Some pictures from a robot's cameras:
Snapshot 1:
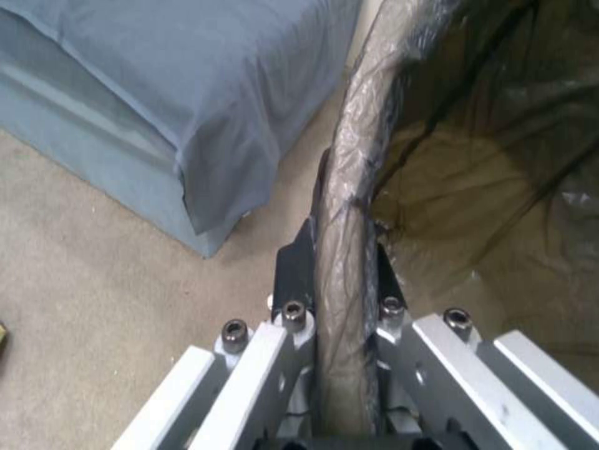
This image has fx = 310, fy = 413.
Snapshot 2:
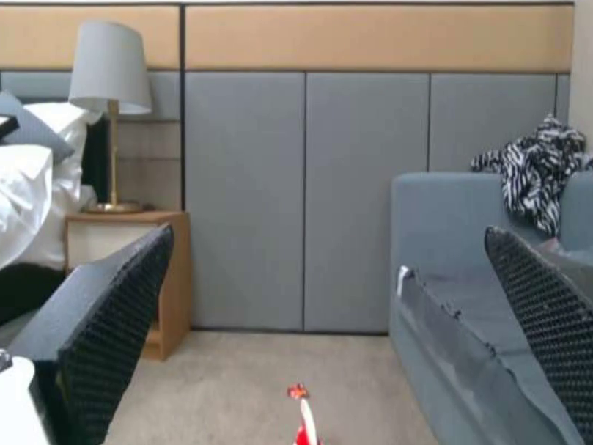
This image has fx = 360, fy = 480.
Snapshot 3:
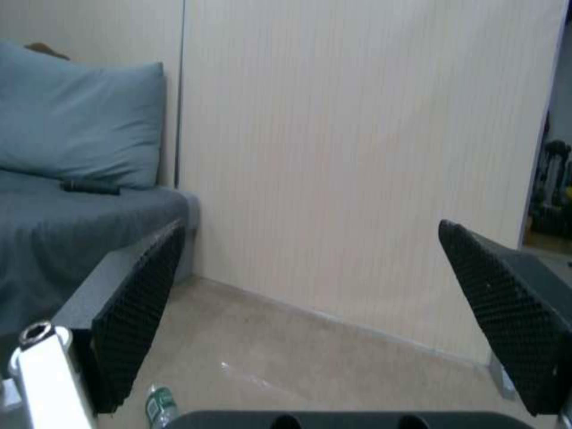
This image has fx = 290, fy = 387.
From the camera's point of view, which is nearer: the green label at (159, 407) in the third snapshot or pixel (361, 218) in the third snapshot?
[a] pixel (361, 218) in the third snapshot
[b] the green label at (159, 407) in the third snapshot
[b]
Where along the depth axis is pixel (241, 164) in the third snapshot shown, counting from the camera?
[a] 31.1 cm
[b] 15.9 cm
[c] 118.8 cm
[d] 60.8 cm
[c]
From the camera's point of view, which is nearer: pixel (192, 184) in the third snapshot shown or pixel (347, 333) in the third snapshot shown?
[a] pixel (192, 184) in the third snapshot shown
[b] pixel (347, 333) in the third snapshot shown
[b]
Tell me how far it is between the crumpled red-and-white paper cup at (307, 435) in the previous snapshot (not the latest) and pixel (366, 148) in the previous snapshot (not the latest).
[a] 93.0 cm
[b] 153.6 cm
[a]
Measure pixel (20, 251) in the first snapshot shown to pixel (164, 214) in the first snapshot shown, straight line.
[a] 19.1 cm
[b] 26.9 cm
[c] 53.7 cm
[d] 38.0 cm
[b]
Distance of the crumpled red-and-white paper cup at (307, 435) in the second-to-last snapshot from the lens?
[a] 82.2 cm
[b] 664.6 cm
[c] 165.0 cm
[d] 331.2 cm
[a]
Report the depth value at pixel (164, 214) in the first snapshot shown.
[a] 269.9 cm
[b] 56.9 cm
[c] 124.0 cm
[b]
